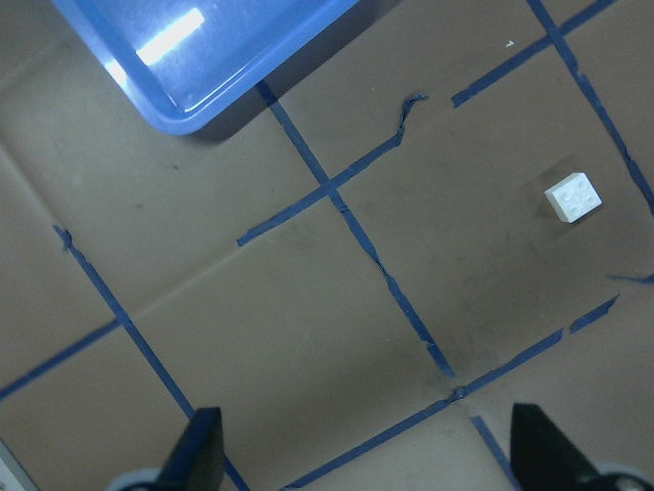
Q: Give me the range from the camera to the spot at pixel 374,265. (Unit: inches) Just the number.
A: 17.7
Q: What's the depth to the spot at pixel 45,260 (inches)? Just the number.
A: 18.3
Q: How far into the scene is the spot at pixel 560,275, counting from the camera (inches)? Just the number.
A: 17.4
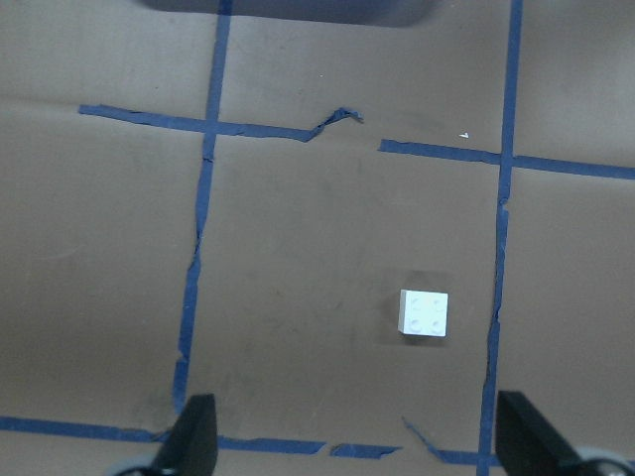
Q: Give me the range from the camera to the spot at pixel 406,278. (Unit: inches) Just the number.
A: 14.2
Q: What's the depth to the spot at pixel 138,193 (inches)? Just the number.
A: 13.9
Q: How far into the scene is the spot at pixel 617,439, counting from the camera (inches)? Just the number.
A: 14.3
